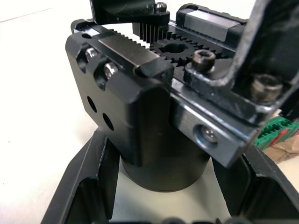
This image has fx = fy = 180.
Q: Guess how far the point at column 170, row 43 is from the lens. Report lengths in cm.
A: around 6.7 centimeters
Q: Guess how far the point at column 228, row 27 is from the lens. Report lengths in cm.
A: around 6.3 centimeters
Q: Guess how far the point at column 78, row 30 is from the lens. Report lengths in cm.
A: around 6.8 centimeters
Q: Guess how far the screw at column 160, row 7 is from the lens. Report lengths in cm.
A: around 7.4 centimeters
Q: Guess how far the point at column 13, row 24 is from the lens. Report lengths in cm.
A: around 22.3 centimeters
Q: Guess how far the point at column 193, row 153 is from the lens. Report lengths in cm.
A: around 6.9 centimeters
